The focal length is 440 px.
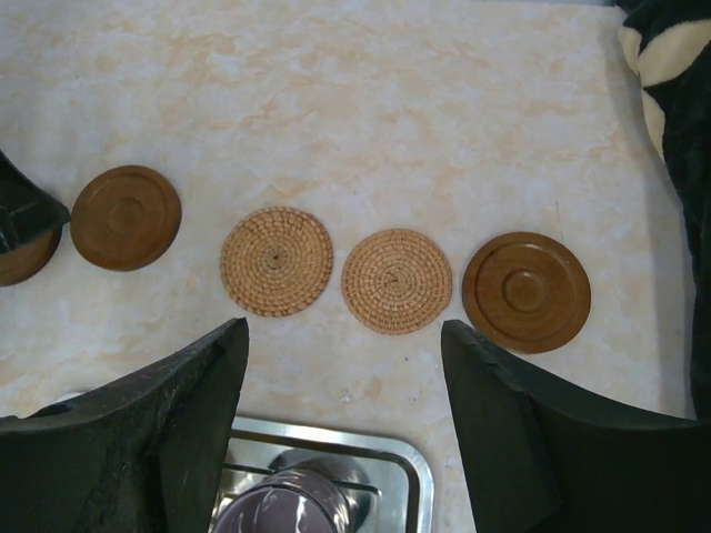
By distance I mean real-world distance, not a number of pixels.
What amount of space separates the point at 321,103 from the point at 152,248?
223 millimetres

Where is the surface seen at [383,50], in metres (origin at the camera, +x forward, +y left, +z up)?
(0.465, -0.030, 0.236)

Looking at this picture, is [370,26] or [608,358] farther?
[370,26]

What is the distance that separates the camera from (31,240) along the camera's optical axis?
31.6 centimetres

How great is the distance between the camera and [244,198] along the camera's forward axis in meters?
0.432

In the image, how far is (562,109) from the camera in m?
0.433

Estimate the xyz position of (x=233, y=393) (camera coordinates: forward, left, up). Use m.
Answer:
(0.132, 0.037, -0.038)

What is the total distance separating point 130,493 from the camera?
0.226 feet

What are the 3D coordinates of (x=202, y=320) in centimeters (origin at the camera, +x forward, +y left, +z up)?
(40.3, 14.2, -4.7)

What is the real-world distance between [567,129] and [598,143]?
0.032 m

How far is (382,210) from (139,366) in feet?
0.881

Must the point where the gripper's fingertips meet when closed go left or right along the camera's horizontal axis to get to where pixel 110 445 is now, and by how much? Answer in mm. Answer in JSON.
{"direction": "left", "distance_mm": 32}

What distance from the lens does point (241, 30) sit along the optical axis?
0.484 m

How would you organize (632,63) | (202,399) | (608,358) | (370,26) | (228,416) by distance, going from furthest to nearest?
(370,26), (632,63), (608,358), (228,416), (202,399)

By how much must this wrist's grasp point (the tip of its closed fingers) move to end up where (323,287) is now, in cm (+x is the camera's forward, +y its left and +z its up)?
(25.0, 2.5, 0.5)

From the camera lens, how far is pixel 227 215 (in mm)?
428

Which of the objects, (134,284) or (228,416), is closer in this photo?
(228,416)

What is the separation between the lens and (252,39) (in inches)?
18.89

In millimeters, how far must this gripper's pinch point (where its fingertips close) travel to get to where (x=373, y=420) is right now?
247

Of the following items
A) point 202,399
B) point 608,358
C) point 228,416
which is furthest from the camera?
point 608,358

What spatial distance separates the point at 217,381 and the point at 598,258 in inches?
14.96

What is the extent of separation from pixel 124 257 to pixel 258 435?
0.699ft

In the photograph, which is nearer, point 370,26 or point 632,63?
point 632,63

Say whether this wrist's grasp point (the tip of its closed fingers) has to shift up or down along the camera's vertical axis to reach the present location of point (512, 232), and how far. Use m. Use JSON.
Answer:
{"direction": "up", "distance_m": 0.054}

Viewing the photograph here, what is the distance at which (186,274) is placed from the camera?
41.6cm

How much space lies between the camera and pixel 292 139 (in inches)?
17.48

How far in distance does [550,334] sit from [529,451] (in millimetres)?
323
